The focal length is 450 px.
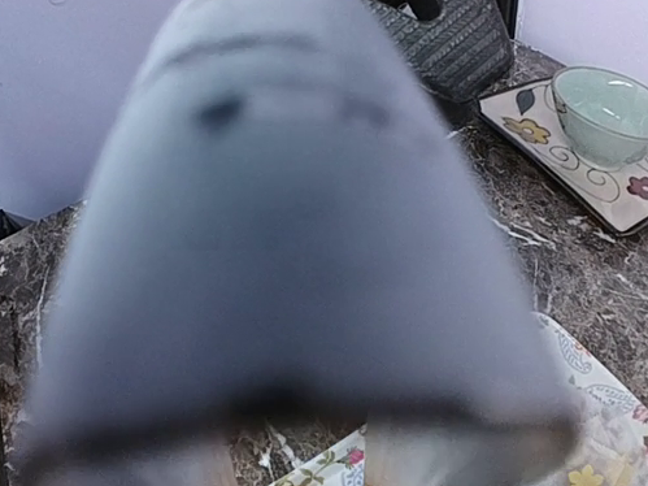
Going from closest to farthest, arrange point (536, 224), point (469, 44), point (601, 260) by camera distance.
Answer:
1. point (469, 44)
2. point (601, 260)
3. point (536, 224)

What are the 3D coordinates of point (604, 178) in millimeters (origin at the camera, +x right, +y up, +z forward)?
(250, 55, 341)

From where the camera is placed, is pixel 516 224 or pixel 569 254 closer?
pixel 569 254

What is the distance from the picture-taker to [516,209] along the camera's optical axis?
34.1cm

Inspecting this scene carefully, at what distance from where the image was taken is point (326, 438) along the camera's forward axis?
237 mm

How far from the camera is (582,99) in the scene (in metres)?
0.353

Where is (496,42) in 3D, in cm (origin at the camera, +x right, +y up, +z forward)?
(3.3, 3.7, 7.3)

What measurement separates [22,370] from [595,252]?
447 mm

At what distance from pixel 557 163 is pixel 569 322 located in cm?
15.7

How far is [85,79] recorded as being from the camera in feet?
1.212

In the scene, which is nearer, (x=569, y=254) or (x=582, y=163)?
(x=569, y=254)

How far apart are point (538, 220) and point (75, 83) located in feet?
1.433

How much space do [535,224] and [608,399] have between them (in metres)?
0.153

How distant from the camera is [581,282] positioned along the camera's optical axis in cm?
28.8

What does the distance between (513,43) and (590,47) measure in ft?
0.379

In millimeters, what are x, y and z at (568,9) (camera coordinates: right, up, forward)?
(336, 312, 486)

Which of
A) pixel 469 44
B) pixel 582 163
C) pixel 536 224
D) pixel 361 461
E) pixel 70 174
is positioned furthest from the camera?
pixel 70 174

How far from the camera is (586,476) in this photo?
0.194m

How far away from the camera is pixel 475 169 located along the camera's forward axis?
377mm

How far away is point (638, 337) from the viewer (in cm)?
25.2

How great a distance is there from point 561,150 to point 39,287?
0.484 metres

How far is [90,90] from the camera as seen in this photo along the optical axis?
1.243 feet
